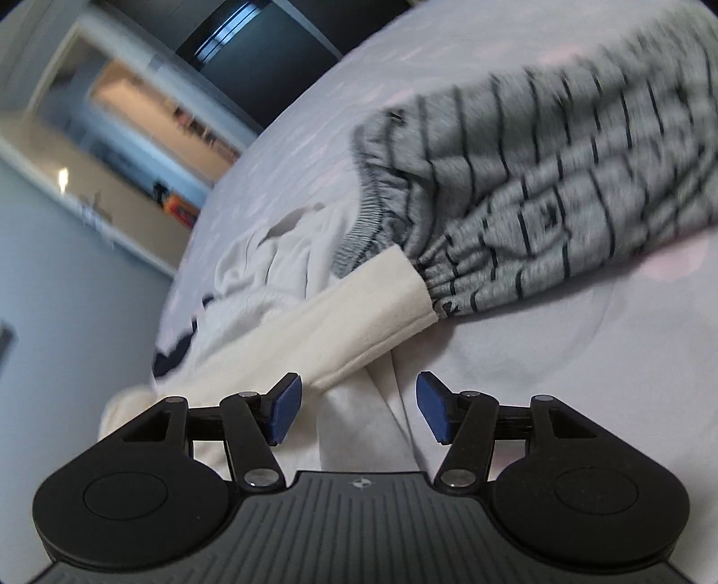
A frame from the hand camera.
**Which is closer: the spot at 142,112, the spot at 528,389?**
The spot at 528,389.

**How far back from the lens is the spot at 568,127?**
~16.5 centimetres.

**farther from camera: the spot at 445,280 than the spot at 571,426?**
Yes.

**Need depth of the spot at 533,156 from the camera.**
~18.1 centimetres.

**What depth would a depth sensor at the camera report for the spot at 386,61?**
~65.2 centimetres.

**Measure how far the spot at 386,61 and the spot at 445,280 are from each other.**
~71.3 centimetres.

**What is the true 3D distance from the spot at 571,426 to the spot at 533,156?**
~17.2 centimetres.

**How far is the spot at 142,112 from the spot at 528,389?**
~396.5 centimetres.

